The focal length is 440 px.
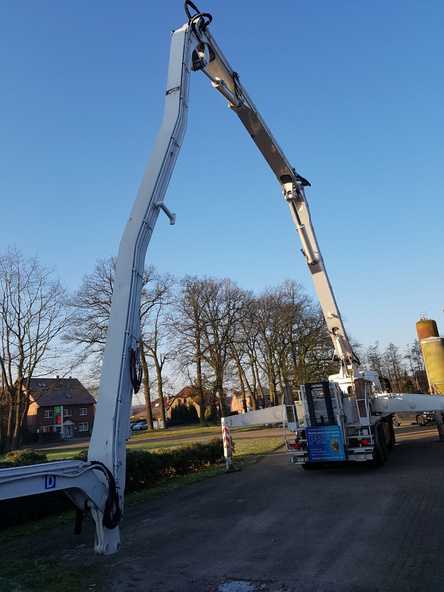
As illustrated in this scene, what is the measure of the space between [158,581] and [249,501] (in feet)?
14.2

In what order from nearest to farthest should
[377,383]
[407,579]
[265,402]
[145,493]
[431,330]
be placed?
[407,579] < [145,493] < [377,383] < [431,330] < [265,402]

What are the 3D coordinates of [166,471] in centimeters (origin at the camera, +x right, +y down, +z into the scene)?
(-164, 520, 1300)

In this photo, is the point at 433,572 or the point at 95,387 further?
the point at 95,387

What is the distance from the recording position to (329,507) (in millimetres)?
8117

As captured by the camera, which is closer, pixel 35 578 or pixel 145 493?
pixel 35 578

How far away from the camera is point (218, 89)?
1040 cm

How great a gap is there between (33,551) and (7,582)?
141cm

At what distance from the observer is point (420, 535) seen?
6082 millimetres

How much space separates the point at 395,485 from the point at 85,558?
6.51 meters

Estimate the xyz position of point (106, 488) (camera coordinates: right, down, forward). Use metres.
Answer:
(-1.33, 2.21, 5.06)

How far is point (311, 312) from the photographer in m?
39.8

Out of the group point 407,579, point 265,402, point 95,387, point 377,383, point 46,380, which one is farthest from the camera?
point 265,402

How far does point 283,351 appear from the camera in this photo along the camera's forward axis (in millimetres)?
39531

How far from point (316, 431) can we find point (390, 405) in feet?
9.26

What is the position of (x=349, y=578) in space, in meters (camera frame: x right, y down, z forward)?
(1.42, 3.14, 4.89)

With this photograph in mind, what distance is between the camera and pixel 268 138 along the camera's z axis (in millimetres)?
12555

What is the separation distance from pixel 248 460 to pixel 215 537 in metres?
9.62

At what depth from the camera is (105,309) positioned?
111 ft

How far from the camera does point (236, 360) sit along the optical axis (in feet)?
136

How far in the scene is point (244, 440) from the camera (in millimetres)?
25828

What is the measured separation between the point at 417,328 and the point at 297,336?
52.0ft

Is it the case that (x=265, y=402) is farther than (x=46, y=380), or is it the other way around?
(x=265, y=402)
